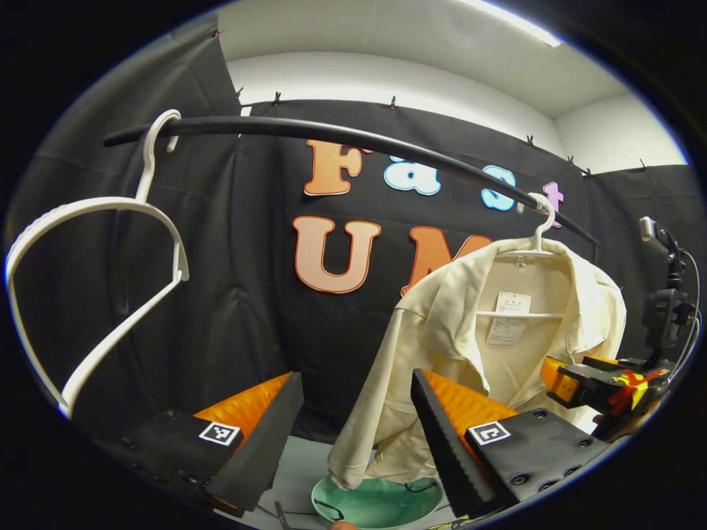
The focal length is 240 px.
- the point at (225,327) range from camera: 0.794 m.
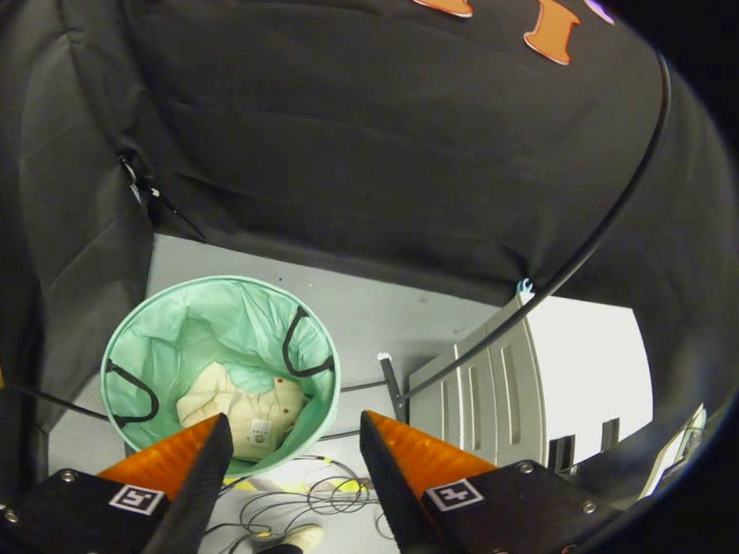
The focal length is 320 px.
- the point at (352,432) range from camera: 0.797 m.
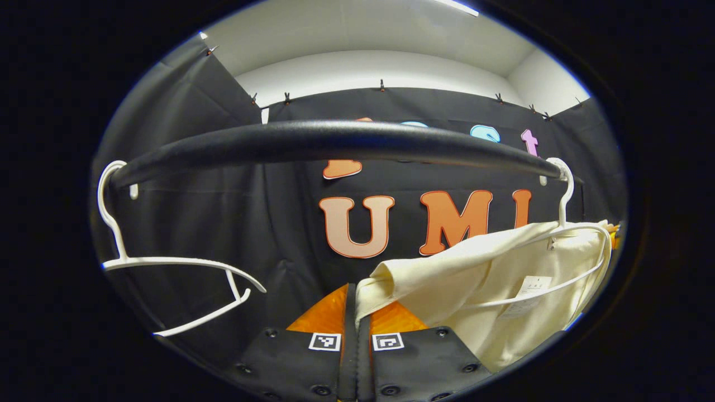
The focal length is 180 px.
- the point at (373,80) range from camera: 0.887 m.
